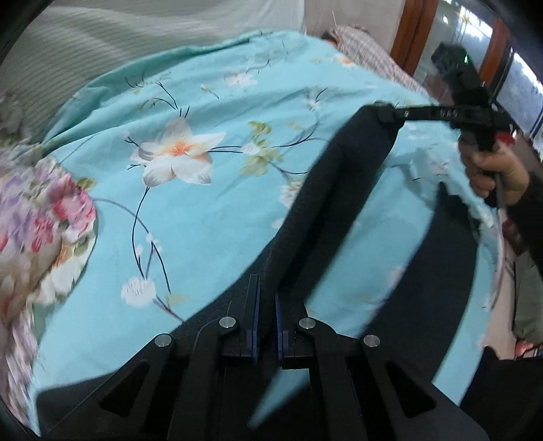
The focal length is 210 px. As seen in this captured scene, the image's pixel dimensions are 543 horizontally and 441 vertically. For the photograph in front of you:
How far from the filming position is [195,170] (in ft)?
0.69

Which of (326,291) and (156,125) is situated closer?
(326,291)

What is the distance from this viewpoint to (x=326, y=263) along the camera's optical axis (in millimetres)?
173

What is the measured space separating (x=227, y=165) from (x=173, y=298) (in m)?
0.14

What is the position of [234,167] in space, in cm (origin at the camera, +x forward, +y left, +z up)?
(21.7, 3.6, 6.4)

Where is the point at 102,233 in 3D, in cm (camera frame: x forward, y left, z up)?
(16.7, 17.2, -0.7)

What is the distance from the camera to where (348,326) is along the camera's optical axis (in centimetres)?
15.5

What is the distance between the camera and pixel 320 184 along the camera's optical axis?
0.17m

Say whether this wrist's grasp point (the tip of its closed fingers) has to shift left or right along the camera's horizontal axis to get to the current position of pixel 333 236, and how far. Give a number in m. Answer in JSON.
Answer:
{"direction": "right", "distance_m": 0.058}

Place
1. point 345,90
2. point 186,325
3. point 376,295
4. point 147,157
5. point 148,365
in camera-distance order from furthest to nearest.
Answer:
point 345,90 → point 147,157 → point 376,295 → point 186,325 → point 148,365

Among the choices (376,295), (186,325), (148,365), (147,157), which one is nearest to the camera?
(148,365)

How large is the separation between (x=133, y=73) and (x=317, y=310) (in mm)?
444

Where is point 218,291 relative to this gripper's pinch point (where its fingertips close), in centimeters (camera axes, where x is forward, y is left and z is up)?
(2.9, 4.0, -1.7)

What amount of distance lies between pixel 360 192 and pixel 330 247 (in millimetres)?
68

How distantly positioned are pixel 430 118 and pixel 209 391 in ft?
0.99

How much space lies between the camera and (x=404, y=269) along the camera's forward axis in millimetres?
176

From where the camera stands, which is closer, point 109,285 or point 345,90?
point 109,285

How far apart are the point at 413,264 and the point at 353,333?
0.320ft

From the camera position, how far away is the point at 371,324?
154 millimetres

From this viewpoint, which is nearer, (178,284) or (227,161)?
(178,284)

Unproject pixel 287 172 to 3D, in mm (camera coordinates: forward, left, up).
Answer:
(219, -21, 58)

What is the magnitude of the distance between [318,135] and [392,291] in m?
0.20

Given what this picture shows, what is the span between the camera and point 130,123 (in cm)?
20.5

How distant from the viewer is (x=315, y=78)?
0.33 m

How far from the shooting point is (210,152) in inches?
8.75

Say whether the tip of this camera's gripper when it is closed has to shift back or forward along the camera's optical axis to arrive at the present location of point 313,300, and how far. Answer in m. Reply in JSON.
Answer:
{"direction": "forward", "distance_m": 0.033}

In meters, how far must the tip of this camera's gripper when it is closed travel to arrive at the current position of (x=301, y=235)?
0.05
